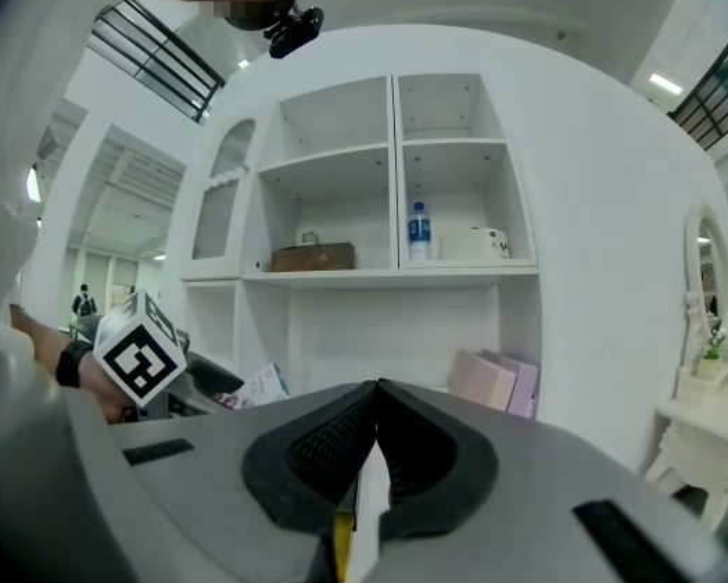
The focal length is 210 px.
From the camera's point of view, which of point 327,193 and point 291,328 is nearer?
point 327,193

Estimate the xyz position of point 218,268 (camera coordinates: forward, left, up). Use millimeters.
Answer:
(518, 402, 57)

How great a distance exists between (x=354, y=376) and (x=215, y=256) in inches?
22.10

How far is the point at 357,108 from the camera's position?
0.588m

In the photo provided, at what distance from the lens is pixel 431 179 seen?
548 mm

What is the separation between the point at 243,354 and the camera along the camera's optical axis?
1.675 ft

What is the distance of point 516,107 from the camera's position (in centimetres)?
52.7

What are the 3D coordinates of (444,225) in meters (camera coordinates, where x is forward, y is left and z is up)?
(0.613, -0.255, 0.208)

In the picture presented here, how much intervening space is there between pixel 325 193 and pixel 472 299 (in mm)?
589

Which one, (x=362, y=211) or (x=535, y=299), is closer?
(x=535, y=299)

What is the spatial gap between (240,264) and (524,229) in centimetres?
67.2

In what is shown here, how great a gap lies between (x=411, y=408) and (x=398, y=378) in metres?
0.602

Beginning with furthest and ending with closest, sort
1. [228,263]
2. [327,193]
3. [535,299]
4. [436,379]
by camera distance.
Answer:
[327,193]
[436,379]
[228,263]
[535,299]

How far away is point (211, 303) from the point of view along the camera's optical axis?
0.677 meters

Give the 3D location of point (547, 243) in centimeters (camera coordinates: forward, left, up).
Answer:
(49.6, -55.9, 13.9)

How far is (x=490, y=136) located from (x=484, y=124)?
0.066 m

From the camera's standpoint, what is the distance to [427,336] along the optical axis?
2.028 feet

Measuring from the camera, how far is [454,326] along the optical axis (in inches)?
23.52

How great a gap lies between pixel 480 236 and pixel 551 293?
0.336 meters

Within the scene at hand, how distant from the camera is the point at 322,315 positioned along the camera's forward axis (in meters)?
0.710

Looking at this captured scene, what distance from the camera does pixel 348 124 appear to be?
65.9 cm

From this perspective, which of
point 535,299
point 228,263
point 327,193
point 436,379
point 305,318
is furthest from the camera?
point 305,318
